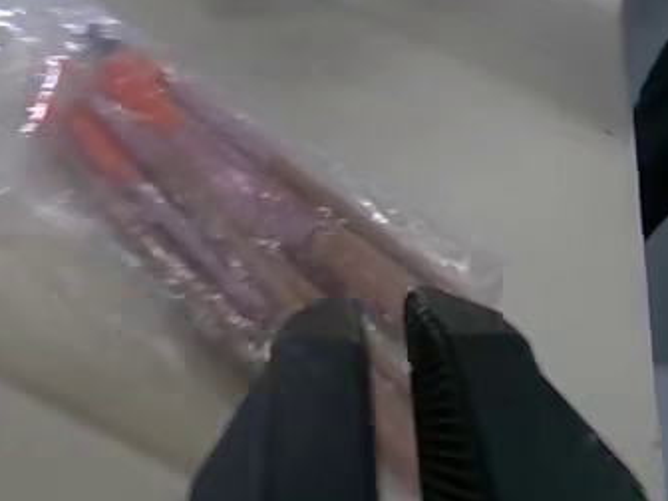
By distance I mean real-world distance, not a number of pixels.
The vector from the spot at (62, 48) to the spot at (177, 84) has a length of 2.9 centimeters.
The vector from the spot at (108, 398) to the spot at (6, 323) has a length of 2.5 centimeters.
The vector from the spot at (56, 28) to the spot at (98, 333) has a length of 8.6 centimeters.
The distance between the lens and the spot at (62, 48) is 19.0 centimeters.
